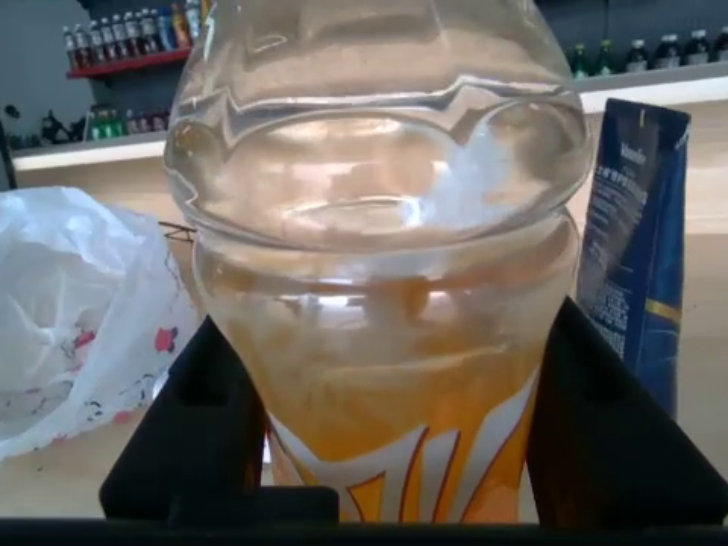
### For my depth test, please say which of the surface at (146,301) and the surface at (72,484) is the farther object.
(a) the surface at (72,484)
(b) the surface at (146,301)
b

### Camera-to-surface at (163,56) range?
(a) 145.3in
(b) 74.1in
(c) 558.8in
(d) 284.9in
b

### Report the depth value at the surface at (710,335).
(a) 14.6in
(b) 4.0in
(c) 7.6in
a

### Can you tell how far the surface at (112,246) is from the camera?
(a) 39.1in
(b) 19.7in
(c) 154.3in
(d) 77.7in
b

### the surface at (120,23) or the surface at (61,449) nearer to camera
(a) the surface at (61,449)
(b) the surface at (120,23)
a

### Measure how far the surface at (163,56) and the surface at (710,335) are from each other.
(a) 80.0in
(b) 255.6in
(c) 143.0in
(d) 457.0in
a

